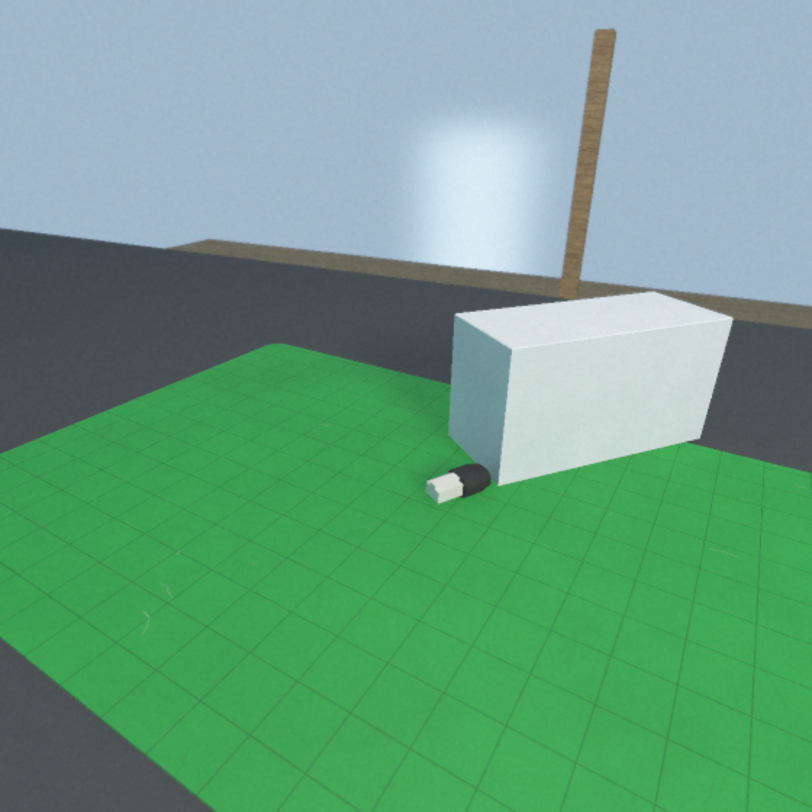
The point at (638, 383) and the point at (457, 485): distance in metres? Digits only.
0.116

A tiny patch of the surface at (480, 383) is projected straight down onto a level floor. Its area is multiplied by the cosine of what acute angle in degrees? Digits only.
90

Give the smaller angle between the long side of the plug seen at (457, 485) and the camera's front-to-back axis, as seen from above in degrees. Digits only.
58

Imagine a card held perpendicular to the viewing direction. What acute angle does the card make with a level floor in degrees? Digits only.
64

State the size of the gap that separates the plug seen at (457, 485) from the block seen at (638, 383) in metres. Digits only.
0.006

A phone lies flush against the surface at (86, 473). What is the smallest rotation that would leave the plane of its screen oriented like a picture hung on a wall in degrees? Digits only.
90

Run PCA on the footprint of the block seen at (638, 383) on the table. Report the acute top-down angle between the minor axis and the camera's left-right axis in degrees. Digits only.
67

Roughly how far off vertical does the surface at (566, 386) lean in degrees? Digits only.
0

